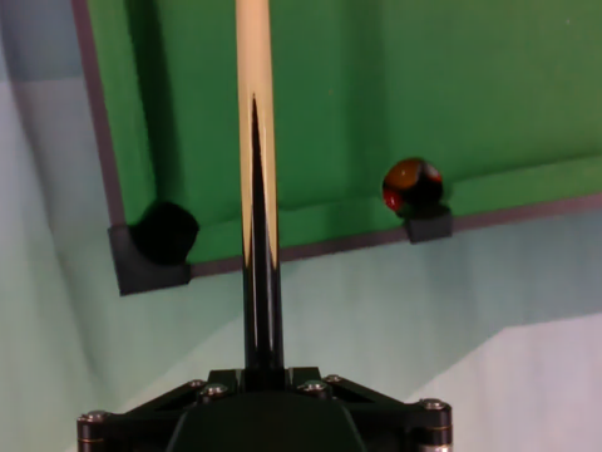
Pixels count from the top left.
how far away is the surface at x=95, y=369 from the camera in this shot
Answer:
That's 38.4 centimeters.
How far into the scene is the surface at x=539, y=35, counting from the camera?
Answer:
Approximately 33.6 centimeters.
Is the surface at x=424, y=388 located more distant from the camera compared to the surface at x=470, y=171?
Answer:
Yes.
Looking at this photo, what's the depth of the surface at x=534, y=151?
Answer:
I'd estimate 34.0 centimeters.
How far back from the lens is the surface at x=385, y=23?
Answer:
About 33.0 centimeters.
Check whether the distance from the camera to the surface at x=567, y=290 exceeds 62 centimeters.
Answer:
No.
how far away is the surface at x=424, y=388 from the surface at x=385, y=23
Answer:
They're about 24.3 centimeters apart.
